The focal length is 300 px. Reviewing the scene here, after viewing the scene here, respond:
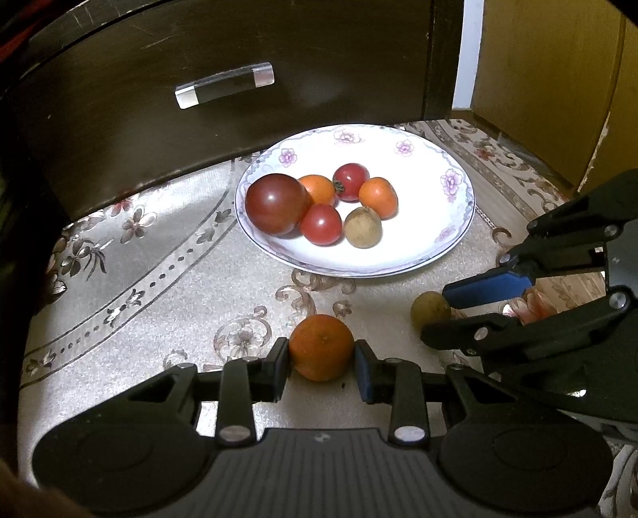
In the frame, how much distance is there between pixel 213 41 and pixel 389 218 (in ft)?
0.723

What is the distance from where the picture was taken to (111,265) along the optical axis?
0.221 metres

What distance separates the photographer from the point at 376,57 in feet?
0.799

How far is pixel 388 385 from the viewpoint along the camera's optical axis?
104mm

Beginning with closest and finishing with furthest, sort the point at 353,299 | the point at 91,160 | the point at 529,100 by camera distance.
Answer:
1. the point at 353,299
2. the point at 91,160
3. the point at 529,100

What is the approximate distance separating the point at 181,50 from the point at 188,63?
0.65 inches

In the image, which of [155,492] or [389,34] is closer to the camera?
[155,492]

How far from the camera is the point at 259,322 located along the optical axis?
7.23 inches

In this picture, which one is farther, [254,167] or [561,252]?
[254,167]

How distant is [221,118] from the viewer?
250 millimetres

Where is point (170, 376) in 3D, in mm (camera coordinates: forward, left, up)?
(86, 50, -34)

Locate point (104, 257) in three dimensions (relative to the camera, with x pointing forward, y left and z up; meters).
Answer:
(0.227, 0.205, 0.017)

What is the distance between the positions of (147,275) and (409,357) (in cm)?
20.4

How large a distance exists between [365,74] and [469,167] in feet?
0.483

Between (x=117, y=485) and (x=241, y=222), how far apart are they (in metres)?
0.175

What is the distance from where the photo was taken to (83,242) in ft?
0.780

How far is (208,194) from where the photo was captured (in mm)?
262

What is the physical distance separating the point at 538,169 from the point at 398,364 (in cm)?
80.0

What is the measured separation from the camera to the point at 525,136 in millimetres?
594

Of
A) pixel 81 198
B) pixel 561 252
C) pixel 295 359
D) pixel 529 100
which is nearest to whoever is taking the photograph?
pixel 561 252

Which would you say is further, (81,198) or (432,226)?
(81,198)

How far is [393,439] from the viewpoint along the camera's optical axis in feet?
0.188

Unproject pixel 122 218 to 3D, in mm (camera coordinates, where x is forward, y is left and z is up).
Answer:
(251, 203, 59)
